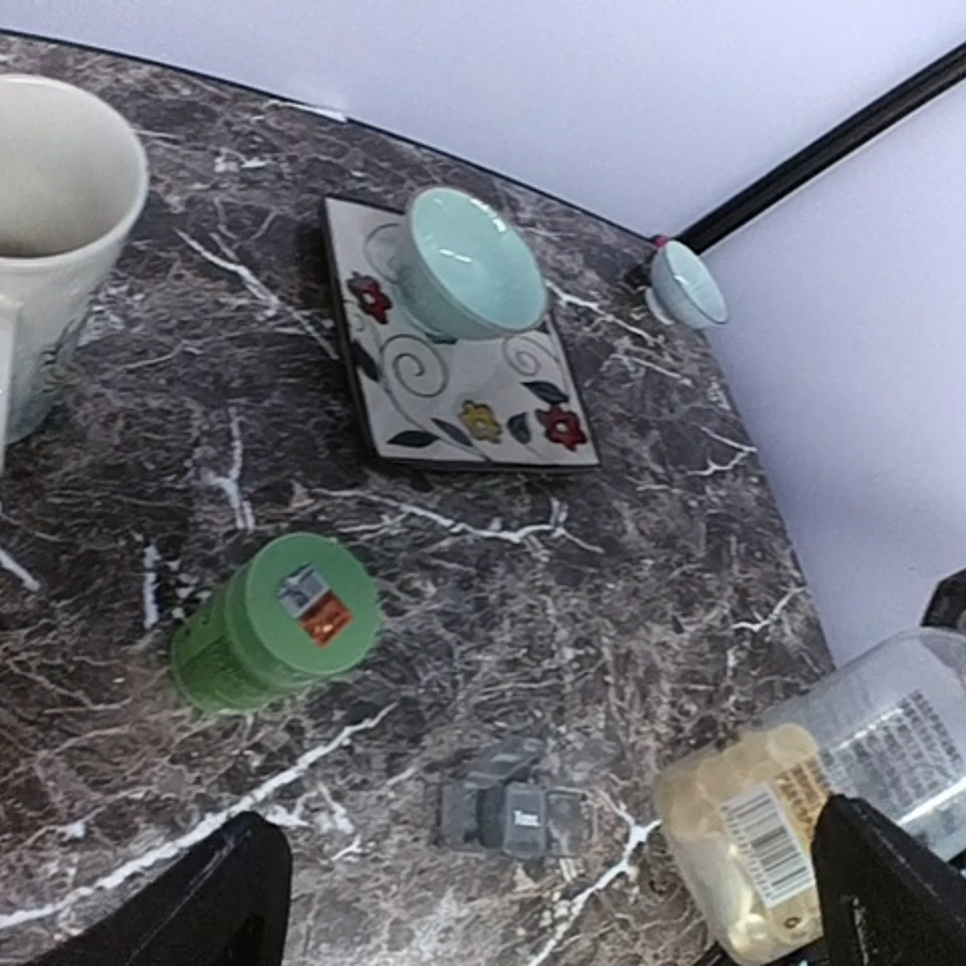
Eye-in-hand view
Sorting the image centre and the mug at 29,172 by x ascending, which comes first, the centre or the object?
the object
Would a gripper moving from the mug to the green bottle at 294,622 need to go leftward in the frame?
no
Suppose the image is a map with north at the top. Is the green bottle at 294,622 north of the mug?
no
